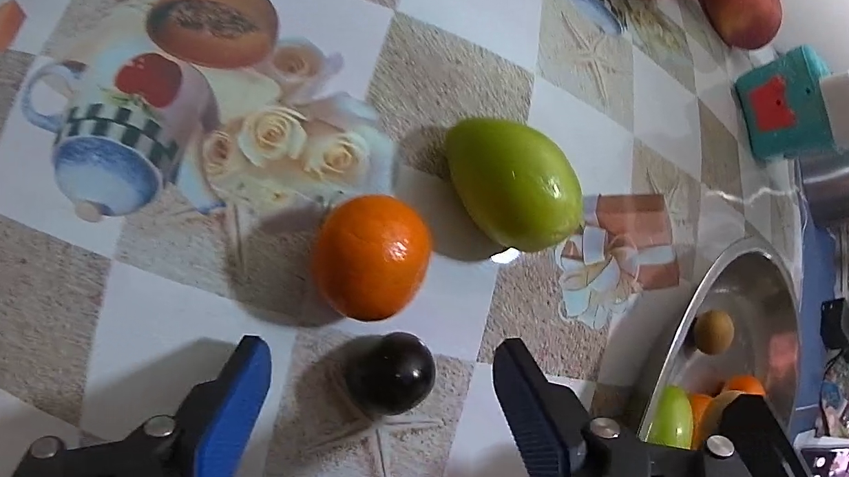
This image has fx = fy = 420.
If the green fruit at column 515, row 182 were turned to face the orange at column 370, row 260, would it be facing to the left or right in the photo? Left.
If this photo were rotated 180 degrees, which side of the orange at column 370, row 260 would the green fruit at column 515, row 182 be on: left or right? Left.
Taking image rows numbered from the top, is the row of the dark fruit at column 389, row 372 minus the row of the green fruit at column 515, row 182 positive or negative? Positive.
